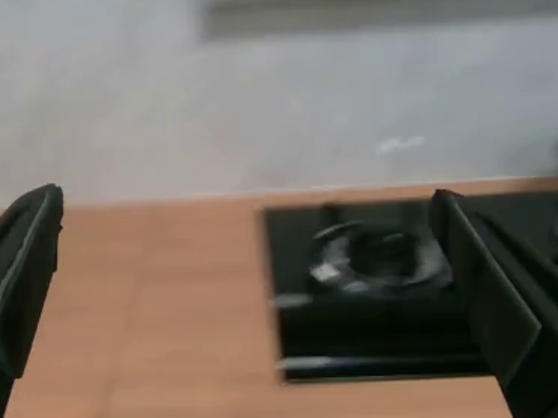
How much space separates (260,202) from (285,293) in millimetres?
306

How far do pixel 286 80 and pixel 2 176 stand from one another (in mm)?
591

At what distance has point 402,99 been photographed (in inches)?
37.34

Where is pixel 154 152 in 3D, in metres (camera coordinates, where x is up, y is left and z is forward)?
(0.110, 0.245, 0.933)

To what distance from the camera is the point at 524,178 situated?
1.047 metres

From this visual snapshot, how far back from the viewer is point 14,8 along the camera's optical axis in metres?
0.783

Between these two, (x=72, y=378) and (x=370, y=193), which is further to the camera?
(x=370, y=193)

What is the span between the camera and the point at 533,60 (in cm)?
94.9

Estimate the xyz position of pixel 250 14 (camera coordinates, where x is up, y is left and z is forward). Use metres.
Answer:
(0.332, 0.051, 0.838)

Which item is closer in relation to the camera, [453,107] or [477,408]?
[477,408]

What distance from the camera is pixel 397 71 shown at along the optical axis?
0.921m

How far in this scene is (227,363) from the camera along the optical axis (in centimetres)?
56.9

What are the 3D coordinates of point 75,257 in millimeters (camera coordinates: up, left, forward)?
(-81, 337, 775)

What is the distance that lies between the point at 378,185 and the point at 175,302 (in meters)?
0.520

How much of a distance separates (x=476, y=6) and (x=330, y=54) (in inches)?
10.09

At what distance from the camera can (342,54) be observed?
35.16 inches

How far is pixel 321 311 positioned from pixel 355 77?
46.5cm

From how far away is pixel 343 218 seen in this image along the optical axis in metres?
0.867

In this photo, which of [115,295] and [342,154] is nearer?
[115,295]

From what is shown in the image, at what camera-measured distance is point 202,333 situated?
2.011 feet

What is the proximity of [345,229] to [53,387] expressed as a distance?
50.5 cm
